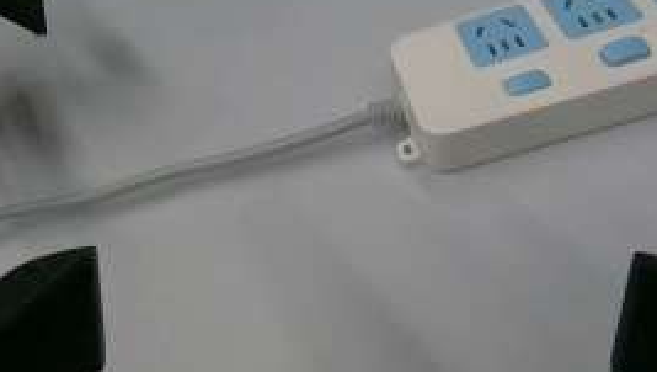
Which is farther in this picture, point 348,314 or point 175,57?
point 175,57

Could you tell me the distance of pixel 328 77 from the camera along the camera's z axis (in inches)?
12.27

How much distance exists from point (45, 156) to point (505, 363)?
0.289 meters

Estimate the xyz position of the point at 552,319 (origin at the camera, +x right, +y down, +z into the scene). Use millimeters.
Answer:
(86, 51, 206)

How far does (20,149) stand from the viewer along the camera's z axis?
338mm

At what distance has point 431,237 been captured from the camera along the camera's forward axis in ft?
0.780

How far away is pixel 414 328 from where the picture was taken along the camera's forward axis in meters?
0.215

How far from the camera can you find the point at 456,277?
0.224 meters

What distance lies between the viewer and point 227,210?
271 mm

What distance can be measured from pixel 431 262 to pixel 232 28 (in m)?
0.218

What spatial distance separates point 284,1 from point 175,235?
0.183m

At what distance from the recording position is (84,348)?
83 millimetres

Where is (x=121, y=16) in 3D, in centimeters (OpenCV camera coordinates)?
(-15.5, -12.7, 40.1)

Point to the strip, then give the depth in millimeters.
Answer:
(599,45), 244 millimeters

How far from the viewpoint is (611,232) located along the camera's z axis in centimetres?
22.2

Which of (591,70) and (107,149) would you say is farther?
(107,149)

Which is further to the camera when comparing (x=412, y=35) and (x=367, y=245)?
(x=412, y=35)

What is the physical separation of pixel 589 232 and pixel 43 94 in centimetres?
34.7
